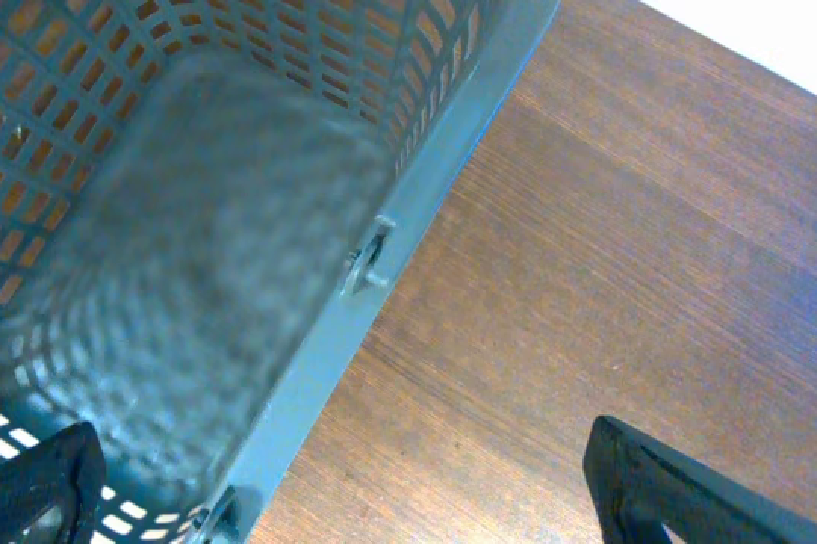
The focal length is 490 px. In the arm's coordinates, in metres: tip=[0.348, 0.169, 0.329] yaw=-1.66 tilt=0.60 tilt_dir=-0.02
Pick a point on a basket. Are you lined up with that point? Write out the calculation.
Basket: pixel (159, 166)
Spot straight below the gripper: (364, 368)
Offset right in the image ≈ -0.178 m
Offset up in the image ≈ 0.171 m
Image right, in the arm's axes = (cos(yaw), sin(yaw)) = (cos(-1.66), sin(-1.66)) = (-0.089, -0.996)
Image up, in the arm's axes = (-sin(yaw), cos(yaw)) = (0.996, -0.089)
Move = offset right · image right + offset up · image up = -0.178 · (-0.089, -0.996) + 0.171 · (0.996, -0.089) = (0.186, 0.162) m
Goal = tip + move = (0.348, 0.169) + (0.186, 0.162) = (0.534, 0.331) m
Distance to move = √(0.186² + 0.162²) = 0.247 m
Lined up (within 0.02 m)? 0.247 ≥ 0.02, so no
